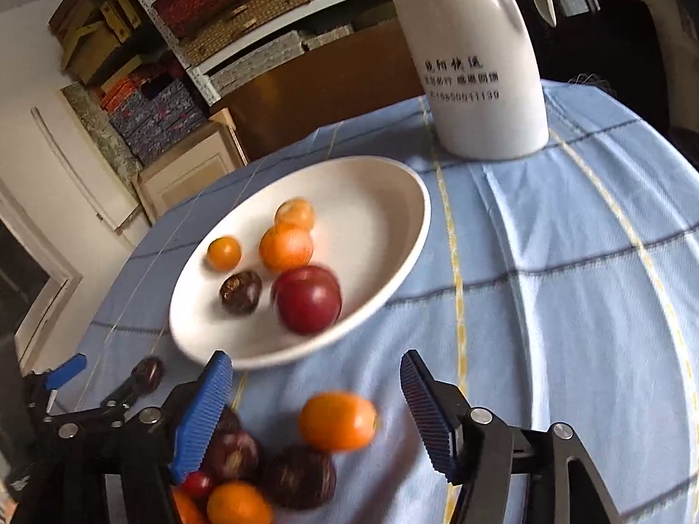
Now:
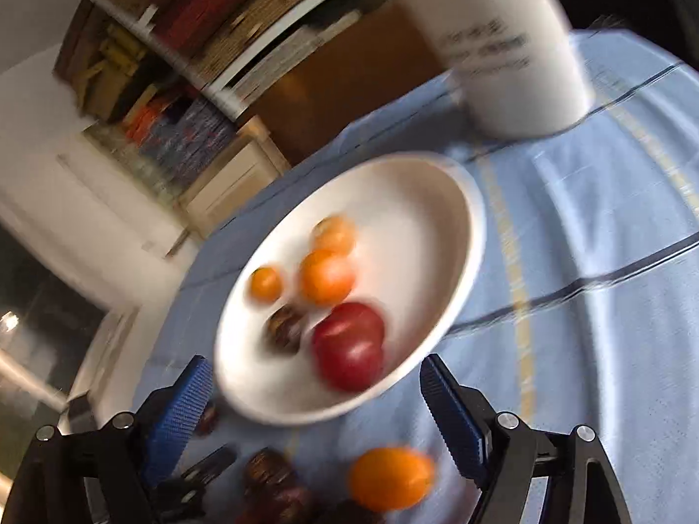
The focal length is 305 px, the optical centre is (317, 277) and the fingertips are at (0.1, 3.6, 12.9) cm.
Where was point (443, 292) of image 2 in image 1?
[390, 268]
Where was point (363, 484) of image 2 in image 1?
[311, 428]
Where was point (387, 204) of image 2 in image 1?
[348, 195]
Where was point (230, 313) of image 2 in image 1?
[186, 276]
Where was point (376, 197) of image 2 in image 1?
[340, 188]
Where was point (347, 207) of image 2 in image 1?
[311, 193]
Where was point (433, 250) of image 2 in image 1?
[384, 236]
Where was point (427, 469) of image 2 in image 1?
[374, 411]
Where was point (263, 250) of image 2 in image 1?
[224, 223]
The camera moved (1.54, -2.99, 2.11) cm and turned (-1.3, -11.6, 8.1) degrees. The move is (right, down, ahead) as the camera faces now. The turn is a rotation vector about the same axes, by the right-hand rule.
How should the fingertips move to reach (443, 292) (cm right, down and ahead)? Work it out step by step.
In image 1: (390, 268)
Lens distortion: small
With the camera's turn undone = (390, 268) rotated by (1.3, 11.6, -8.1) degrees = (457, 245)
Shift in y = 245 − 292 = -47 px
Pixels from centre = 245 − 277 = -32 px
Depth = (focal length × move down − pixels from centre × move ahead) ÷ shift = (305 × (-2.99) − (-32) × 2.11) ÷ (-47) = (-911.95 − (-67.52)) ÷ (-47) = -844.43 ÷ (-47) = 18.0 cm
Right of the camera ≈ 7.9 cm
Down from the camera ≈ 1.0 cm
From the fingertips = (right, down, depth) − fingertips = (7.9, 1.0, 18.0) − (0.1, 3.6, 12.9) = (7.8, -2.6, 5.1) cm
If I closed now, would that point be between the fingertips? no
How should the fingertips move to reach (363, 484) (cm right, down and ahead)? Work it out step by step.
In image 1: (311, 428)
Lens distortion: too large to triangulate
Depth ≈ 11.9 cm
Right of the camera ≈ 2.2 cm
Down from the camera ≈ 9.8 cm
From the fingertips = (right, down, depth) − fingertips = (2.2, 9.8, 11.9) − (0.1, 3.6, 12.9) = (2.1, 6.2, -1.0) cm
If I closed now, would that point be between the fingertips? no
